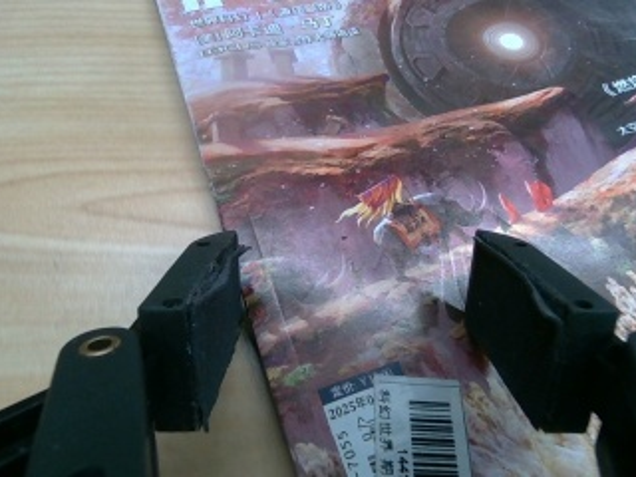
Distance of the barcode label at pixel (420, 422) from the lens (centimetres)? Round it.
9 centimetres
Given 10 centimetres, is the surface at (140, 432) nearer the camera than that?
Yes
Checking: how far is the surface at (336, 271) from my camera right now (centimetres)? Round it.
10 centimetres
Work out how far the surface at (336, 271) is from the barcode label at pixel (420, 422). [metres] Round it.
0.04 metres
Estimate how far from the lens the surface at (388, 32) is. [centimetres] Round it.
17 centimetres
